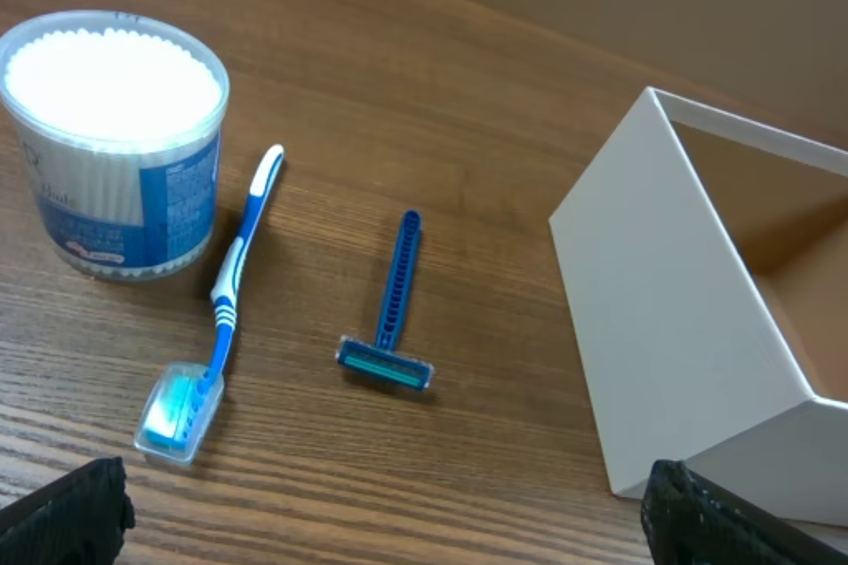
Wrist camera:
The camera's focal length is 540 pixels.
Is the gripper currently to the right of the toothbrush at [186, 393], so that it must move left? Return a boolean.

true

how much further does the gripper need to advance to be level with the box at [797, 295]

25.8 centimeters more.

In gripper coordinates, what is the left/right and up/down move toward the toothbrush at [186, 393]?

The gripper should go 7.6 centimeters left and 5.0 centimeters down.

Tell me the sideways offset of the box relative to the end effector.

That's 28.0 centimeters right.

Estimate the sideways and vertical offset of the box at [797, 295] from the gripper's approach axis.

To line the gripper up with the box at [797, 295] in its own frame, it should move 28.0 centimeters right and 8.8 centimeters down.

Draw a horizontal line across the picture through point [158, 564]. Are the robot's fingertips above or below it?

The robot's fingertips appear above point [158, 564] in the picture.

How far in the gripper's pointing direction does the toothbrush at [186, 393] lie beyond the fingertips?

9.5 centimeters along the approach axis.

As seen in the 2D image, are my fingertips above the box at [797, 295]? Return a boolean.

False.

